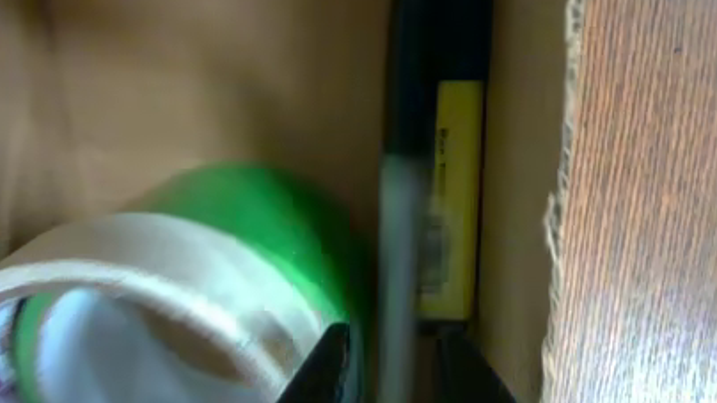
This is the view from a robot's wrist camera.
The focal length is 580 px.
> Which direction should a lid resting on the yellow label located at column 455, row 185 be shifted in the image to cover the green tape roll located at column 274, row 228 instead, left or right?
left
> Numbering the items starting from the image's right edge, which gets number 1, the green tape roll located at column 274, row 228 or the thin grey-black pen located at column 403, row 185?
the thin grey-black pen
